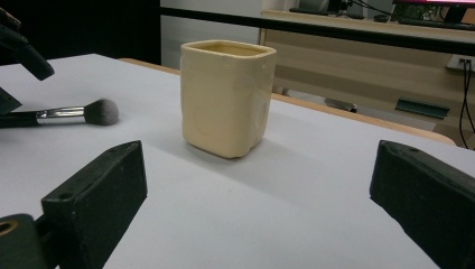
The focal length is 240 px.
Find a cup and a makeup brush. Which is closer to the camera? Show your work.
Cup: pixel (227, 67), depth ≈ 21.1 cm
Makeup brush: pixel (100, 113), depth ≈ 30.0 cm
Comparison: 21.1 < 30.0
Closer to the camera: cup
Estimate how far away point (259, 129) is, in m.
0.275
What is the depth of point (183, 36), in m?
1.713
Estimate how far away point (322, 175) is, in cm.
25.4
